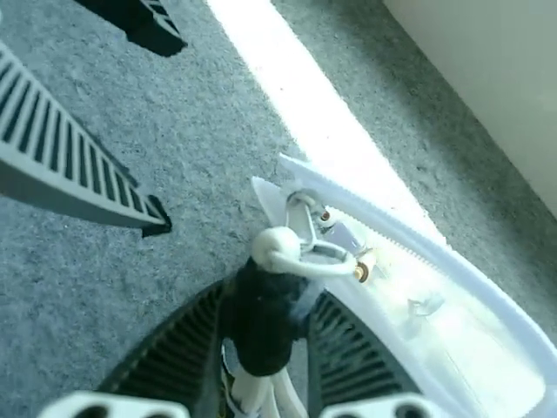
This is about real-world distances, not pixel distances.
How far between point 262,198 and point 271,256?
20.7 centimetres

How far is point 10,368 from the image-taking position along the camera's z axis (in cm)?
20.3

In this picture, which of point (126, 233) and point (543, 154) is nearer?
point (126, 233)

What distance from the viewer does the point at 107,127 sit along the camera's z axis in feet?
0.934

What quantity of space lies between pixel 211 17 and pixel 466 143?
306 mm

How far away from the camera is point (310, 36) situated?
1.395ft

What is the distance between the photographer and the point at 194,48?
35.2 centimetres

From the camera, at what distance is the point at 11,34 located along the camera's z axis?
290 millimetres

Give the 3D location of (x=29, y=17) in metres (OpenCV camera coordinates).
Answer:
(-0.201, -0.148, 0.302)

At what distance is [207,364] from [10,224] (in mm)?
206

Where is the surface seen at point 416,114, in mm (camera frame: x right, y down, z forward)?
(142, -105, 436)

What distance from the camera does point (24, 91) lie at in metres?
0.083

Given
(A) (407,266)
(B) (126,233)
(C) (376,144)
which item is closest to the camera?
(B) (126,233)

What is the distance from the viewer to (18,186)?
0.267 ft

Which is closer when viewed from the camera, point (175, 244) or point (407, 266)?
point (175, 244)

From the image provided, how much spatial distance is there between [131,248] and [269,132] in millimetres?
153

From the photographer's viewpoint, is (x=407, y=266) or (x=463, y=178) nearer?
(x=407, y=266)

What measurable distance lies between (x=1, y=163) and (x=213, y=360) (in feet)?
0.199

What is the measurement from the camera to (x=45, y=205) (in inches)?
3.45

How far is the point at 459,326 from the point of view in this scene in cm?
31.1

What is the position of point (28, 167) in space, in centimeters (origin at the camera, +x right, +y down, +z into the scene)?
(-5.3, -0.8, 7.9)

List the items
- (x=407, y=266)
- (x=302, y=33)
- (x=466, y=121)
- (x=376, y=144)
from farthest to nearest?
1. (x=466, y=121)
2. (x=302, y=33)
3. (x=376, y=144)
4. (x=407, y=266)

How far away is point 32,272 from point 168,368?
0.186 m
